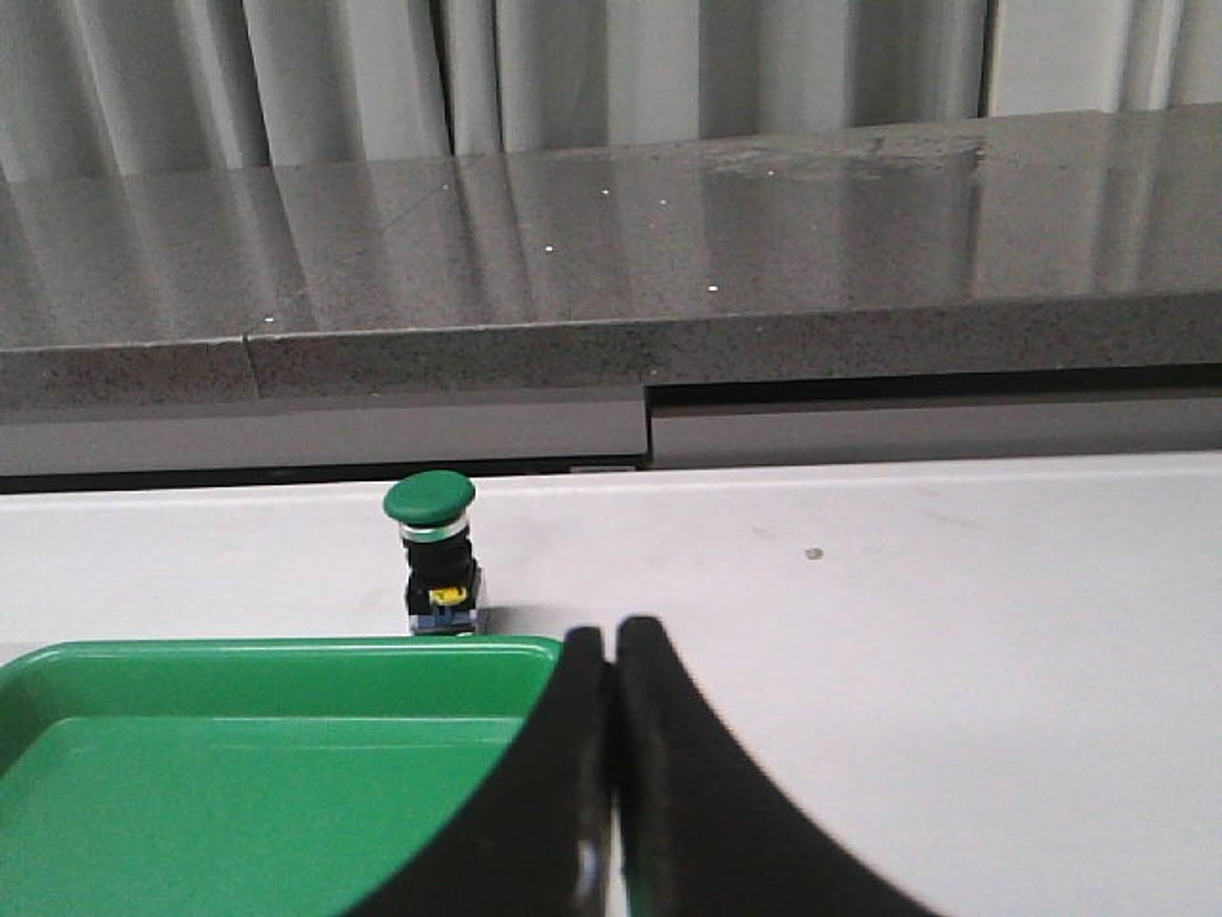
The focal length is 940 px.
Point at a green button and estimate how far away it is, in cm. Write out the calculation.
Pixel: (430, 497)
Edges: (386, 498), (472, 498)
Apparent size = 472 - 386 = 86 px
True size ≈ 3.6 cm
Distance = focal length × true size / apparent size = 940 × 3.6 / 86 = 39.3 cm
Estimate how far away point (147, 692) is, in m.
0.395
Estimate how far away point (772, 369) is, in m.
0.514
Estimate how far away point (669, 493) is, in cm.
53.2
